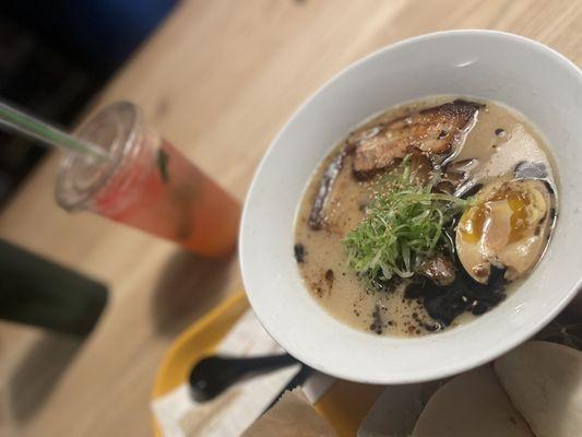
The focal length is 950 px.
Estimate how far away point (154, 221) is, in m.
0.59
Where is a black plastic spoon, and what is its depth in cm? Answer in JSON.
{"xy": [229, 373], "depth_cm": 51.8}
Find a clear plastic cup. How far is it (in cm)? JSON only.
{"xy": [147, 185], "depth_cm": 57.3}
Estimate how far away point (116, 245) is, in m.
0.68
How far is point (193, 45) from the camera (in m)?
0.75
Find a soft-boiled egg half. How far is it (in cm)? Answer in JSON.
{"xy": [505, 228], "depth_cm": 41.1}
